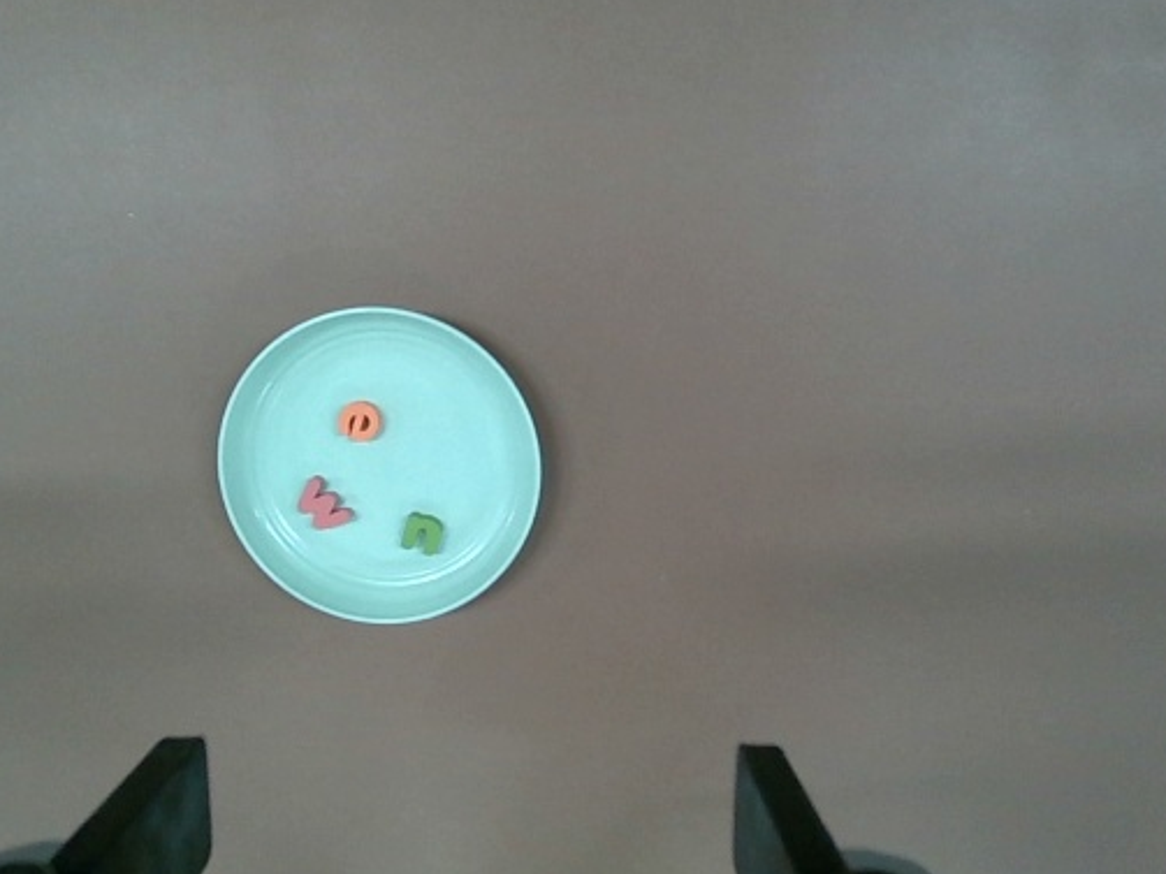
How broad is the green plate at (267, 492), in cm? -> Maybe 19.9 centimetres.
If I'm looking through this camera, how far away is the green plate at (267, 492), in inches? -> About 22.3 inches from the camera.
